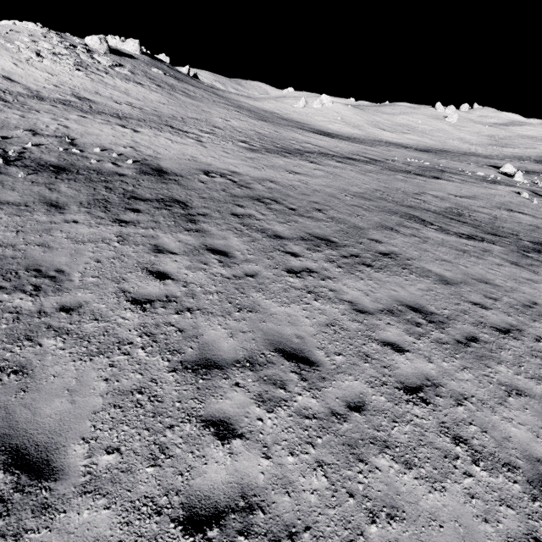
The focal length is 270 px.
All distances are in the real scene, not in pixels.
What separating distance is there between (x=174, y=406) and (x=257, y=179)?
13356 millimetres

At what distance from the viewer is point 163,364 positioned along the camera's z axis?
15.7 feet

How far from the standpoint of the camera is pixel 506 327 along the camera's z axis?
744 cm

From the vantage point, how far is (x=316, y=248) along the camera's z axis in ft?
31.2

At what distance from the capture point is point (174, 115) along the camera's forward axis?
2834 centimetres

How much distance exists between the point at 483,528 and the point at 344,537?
1.94 metres

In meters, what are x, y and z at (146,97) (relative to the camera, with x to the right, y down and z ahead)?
(-14.98, -20.77, 32.50)

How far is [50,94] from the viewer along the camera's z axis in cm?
2392

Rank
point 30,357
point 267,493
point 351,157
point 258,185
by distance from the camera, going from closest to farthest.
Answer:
point 267,493 < point 30,357 < point 258,185 < point 351,157

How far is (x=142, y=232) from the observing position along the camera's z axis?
8453 mm

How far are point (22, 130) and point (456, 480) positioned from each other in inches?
910

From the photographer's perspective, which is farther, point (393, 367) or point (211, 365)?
point (393, 367)

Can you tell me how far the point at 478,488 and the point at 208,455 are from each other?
3.94 metres

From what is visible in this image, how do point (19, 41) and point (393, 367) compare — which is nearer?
point (393, 367)

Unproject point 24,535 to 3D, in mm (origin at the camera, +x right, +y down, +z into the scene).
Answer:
(-2592, 2789, 2855)

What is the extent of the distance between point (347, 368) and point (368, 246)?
6222 mm

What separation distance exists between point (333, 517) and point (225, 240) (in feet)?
23.6

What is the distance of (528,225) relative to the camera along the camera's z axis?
16578mm

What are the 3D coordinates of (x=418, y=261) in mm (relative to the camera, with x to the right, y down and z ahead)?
(5457, -360, 10008)

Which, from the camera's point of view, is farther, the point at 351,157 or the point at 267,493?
the point at 351,157

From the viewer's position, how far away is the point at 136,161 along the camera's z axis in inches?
573

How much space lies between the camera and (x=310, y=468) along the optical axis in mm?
3812

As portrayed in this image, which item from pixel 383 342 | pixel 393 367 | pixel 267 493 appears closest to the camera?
pixel 267 493
